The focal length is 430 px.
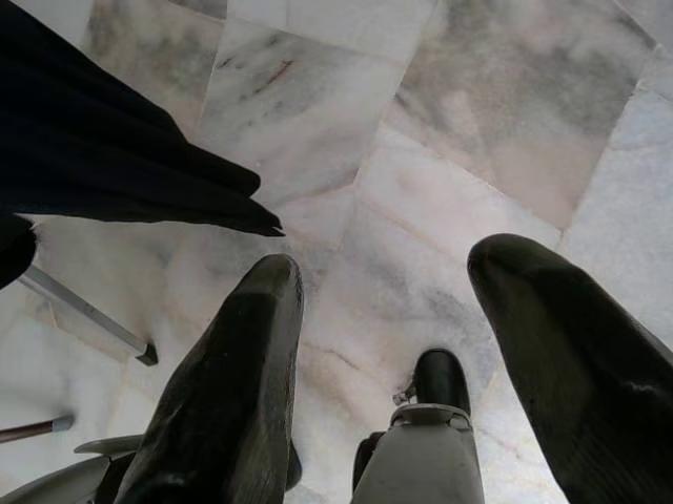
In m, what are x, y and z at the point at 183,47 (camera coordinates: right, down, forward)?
(-0.293, -0.384, 0.802)

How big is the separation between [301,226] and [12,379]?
667 millimetres

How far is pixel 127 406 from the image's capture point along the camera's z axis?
2.457ft

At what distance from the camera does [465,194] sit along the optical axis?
0.633 m

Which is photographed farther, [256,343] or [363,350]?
[363,350]

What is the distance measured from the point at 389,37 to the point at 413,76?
8.0cm

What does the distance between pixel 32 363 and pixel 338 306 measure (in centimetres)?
63.0

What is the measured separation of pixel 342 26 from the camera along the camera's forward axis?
0.707 meters

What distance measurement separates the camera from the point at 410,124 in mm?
661

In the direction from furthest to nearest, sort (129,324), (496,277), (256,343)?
(129,324) > (496,277) > (256,343)

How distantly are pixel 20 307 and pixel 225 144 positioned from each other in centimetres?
53.8

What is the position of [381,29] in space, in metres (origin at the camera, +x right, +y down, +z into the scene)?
(0.071, -0.358, 0.687)

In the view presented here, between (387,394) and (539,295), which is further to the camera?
(387,394)

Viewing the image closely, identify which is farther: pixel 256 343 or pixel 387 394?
pixel 387 394

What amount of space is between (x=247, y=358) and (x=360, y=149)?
0.645 meters

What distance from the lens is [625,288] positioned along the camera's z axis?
0.577 metres

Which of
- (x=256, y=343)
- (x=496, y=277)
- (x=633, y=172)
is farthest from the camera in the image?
(x=633, y=172)

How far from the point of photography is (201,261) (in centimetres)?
73.6

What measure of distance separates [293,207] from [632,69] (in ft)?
1.742

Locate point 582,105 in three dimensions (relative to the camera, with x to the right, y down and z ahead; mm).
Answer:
(351, -206, 605)

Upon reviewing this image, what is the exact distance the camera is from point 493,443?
59.7 centimetres

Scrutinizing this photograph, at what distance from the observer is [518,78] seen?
2.055 feet

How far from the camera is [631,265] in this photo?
1.893 feet
